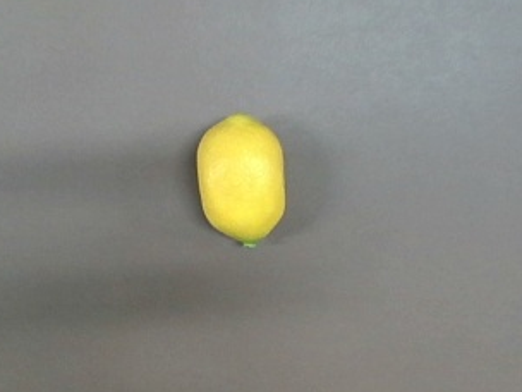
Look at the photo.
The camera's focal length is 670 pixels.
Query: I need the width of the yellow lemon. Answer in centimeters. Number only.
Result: 5.8
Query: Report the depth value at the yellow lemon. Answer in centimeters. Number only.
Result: 43.0
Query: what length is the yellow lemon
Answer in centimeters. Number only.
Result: 8.7
